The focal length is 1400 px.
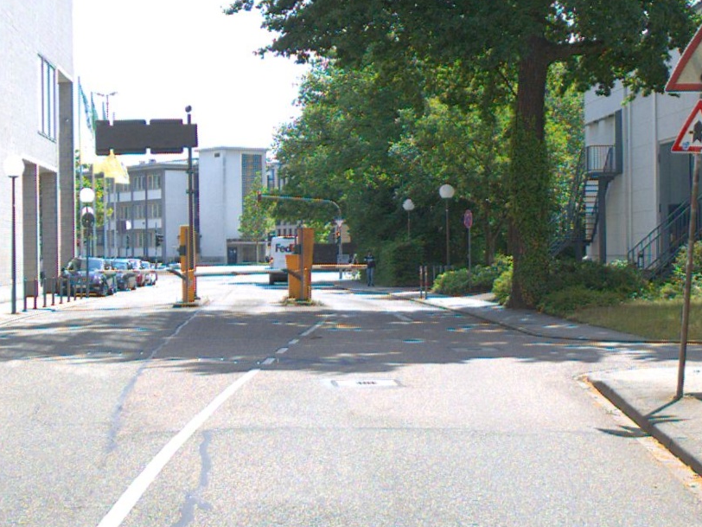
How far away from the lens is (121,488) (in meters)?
8.93

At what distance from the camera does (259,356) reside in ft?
68.1

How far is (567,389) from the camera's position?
15.9 meters

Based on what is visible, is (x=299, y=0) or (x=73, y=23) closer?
(x=299, y=0)

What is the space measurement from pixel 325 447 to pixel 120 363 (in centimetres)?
959

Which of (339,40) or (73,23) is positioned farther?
(73,23)

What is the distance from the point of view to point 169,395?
15.3 m

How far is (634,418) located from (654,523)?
5351mm

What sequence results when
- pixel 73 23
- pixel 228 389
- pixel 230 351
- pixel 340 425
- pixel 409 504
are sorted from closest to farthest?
pixel 409 504 < pixel 340 425 < pixel 228 389 < pixel 230 351 < pixel 73 23

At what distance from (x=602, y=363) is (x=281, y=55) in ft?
50.3

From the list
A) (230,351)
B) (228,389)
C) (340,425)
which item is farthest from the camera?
(230,351)

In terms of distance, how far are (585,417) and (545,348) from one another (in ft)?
29.6

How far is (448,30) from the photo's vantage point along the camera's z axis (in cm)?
2857

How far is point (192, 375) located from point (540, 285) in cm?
1816

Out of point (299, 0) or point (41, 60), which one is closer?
point (299, 0)

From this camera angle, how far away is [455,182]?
5573 centimetres

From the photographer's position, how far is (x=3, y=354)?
899 inches

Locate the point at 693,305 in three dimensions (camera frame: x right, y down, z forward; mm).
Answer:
(7274, 848, 29722)

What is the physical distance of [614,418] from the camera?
13.1 metres

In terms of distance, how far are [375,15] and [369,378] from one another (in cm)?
1252

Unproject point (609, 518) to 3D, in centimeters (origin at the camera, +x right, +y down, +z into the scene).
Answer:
(148, 139, 804)

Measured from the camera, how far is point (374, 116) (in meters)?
72.6

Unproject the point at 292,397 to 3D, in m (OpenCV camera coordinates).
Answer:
(-0.62, 1.36, 14.86)
